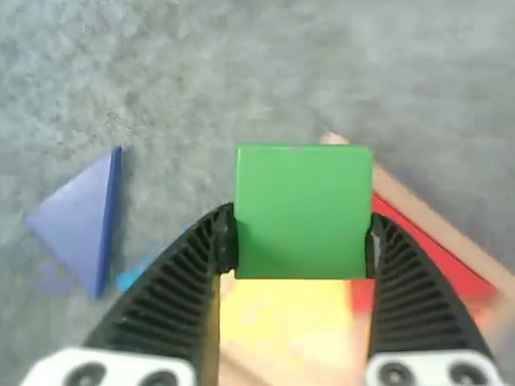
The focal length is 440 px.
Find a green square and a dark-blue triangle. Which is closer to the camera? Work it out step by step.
Green square: pixel (302, 194), depth ≈ 12.1 cm
Dark-blue triangle: pixel (75, 221), depth ≈ 19.3 cm
Compare the depths: 12.1 < 19.3
Closer: green square
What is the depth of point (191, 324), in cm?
8.5
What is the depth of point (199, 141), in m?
0.205
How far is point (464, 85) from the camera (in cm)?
21.4
